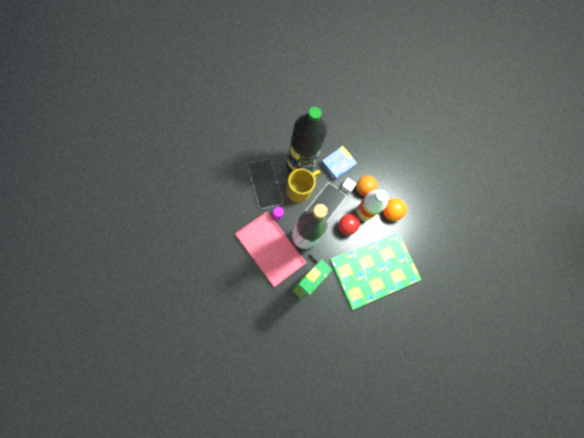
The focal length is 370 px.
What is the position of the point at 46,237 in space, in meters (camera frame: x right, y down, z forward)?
(-0.700, 0.053, 1.044)

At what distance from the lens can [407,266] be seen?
1.116m

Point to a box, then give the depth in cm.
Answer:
[338, 163], 116.5 cm

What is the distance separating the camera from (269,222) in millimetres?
1119

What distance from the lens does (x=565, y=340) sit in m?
1.116

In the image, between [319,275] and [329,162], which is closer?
[319,275]

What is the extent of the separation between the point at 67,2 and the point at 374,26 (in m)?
1.081

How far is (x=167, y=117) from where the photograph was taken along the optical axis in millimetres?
1180

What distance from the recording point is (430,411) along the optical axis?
1.023 m

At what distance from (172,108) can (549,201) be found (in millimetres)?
1297

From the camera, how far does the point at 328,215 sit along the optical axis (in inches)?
44.79

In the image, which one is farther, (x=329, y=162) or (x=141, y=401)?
(x=329, y=162)

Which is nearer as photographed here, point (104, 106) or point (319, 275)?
point (319, 275)

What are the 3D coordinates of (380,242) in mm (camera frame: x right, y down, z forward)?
(271, 72, 1128)

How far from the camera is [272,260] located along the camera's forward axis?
108.8 centimetres

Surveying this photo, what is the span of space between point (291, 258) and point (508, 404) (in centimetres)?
74.8

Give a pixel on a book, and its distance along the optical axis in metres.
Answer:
[375,270], 1.103 metres

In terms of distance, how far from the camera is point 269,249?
3.596 feet

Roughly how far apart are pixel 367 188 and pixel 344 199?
3.16 inches

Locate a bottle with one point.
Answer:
(309, 228)
